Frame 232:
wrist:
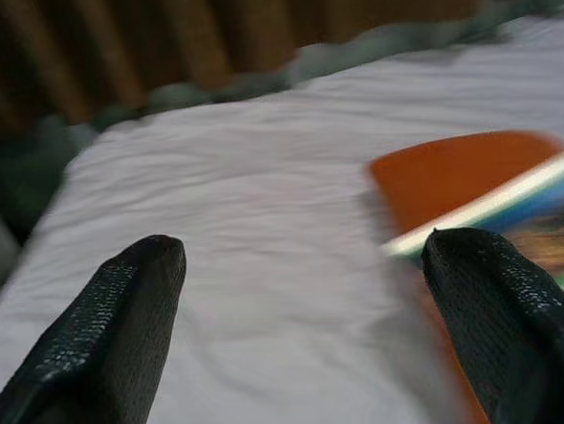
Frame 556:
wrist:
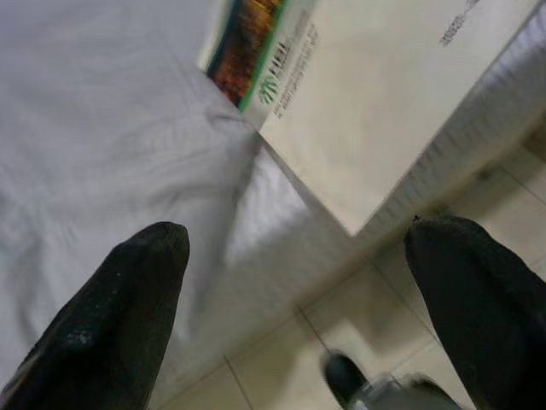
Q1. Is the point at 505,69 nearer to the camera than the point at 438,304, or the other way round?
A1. The point at 438,304.

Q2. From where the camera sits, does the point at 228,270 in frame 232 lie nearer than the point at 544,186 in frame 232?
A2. No.

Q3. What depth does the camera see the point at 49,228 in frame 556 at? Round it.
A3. 31cm.

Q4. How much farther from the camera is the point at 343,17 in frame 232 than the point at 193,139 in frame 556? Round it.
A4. 51cm.

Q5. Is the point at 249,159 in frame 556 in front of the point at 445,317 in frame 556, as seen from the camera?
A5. No.

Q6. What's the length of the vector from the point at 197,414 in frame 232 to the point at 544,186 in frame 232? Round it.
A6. 36cm.

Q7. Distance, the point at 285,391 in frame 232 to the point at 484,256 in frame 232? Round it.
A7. 31cm.

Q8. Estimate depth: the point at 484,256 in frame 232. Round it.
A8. 7cm.

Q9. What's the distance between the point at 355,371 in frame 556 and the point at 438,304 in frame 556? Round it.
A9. 68cm.

